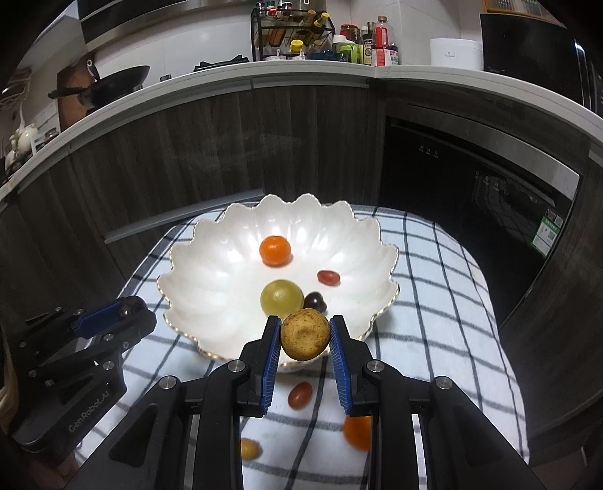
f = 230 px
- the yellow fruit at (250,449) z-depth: 141 millimeters
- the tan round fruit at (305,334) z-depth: 102 millimeters
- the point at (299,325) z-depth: 104 millimeters
